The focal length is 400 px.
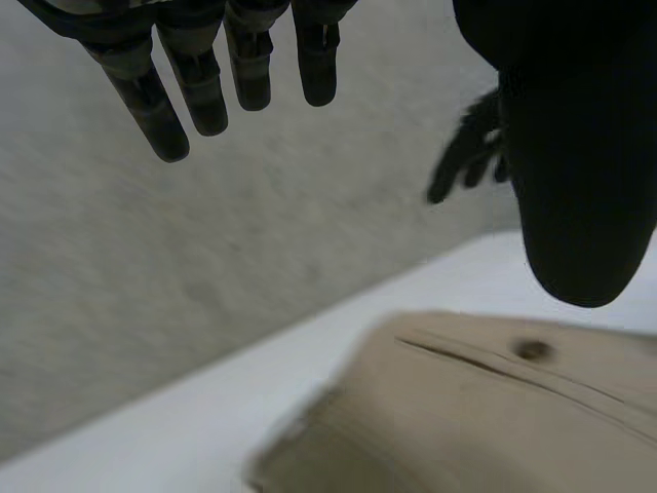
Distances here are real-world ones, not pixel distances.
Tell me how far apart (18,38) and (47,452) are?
19.28 inches

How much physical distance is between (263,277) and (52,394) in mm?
306

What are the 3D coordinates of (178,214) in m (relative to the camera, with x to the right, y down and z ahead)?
(-0.213, -0.050, 0.567)

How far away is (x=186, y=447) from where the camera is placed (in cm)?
41.4

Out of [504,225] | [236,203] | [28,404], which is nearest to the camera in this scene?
[28,404]

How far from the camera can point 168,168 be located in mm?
561

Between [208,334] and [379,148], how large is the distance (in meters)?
0.44

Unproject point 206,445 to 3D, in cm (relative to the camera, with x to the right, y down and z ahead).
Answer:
(-12.5, 20.0, 40.9)

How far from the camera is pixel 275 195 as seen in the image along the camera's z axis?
0.64 m

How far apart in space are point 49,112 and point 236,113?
0.24m

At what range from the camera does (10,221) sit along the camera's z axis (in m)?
0.47

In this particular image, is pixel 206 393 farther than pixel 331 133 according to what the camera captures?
No

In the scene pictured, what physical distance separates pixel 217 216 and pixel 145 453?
31.8 centimetres

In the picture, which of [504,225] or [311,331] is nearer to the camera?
[311,331]

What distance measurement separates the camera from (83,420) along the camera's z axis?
50.5 centimetres

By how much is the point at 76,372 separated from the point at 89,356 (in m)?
0.02

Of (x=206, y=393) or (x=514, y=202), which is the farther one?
(x=514, y=202)

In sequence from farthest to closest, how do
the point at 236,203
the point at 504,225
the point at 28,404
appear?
the point at 504,225
the point at 236,203
the point at 28,404

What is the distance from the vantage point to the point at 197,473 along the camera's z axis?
37.3 cm

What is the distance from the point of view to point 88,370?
0.51 metres

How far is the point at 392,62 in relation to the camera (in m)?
0.76

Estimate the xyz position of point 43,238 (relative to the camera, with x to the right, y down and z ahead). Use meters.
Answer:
(-0.348, -0.014, 0.486)

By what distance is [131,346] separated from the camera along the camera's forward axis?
21.08 inches
